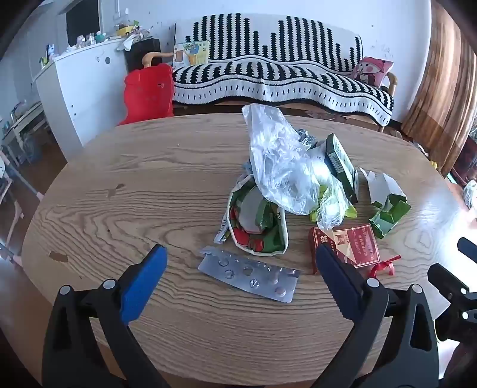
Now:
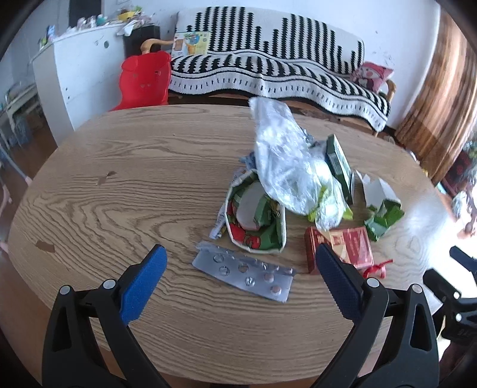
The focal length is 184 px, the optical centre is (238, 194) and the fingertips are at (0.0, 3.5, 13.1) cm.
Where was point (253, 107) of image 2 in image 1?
[246, 114]
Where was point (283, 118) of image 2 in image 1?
[276, 122]
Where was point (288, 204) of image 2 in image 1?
[286, 206]
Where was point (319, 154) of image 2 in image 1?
[319, 154]
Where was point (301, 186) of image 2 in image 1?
[300, 187]
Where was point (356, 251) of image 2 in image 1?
[361, 249]
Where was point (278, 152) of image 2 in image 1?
[272, 156]
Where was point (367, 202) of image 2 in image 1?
[372, 199]
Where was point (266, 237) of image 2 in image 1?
[269, 240]
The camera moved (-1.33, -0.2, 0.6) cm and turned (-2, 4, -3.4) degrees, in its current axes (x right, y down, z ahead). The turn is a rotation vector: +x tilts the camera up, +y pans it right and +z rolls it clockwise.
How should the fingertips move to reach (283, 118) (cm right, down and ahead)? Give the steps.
Match in image 1: (276, 122)
Lens distortion: too large to triangulate
Depth by eye ≈ 14.5 cm
Right of the camera ≈ 3.9 cm
Down from the camera ≈ -6.5 cm
Offset = (right, down, depth) - fingertips = (3.9, -6.5, 14.5) - (0.0, 3.5, 13.1) = (3.9, -10.0, 1.4) cm
Between the fingers? no
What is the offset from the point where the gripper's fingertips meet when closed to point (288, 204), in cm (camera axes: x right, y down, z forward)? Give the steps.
Match in image 1: (286, 206)
Lens distortion: small
Corrected for the turn = (286, 206) rotated by (2, -4, 3.4) degrees = (272, 202)
Parallax in x = 272 - 288 = -16 px
Pixels from centre = 272 - 238 = 34 px
Depth = (focal length · move right - pixels from centre · move ahead) / parallax = (184 · (-1.33) - 34 · 0.6) / (-16) = (-244.72 - 20.4) / (-16) = -265.12 / (-16) = 16.6 cm
Right of the camera = (x - centre x) · depth / focal length = (288 - 238) · 16.6 / 184 = 4.5 cm
Down from the camera = (y - centre y) · depth / focal length = (204 - 194) · 16.6 / 184 = 0.9 cm
Offset = (right, down, depth) - fingertips = (4.5, 0.9, 16.6) - (0.0, 3.5, 13.1) = (4.5, -2.6, 3.5) cm
Between the fingers? no
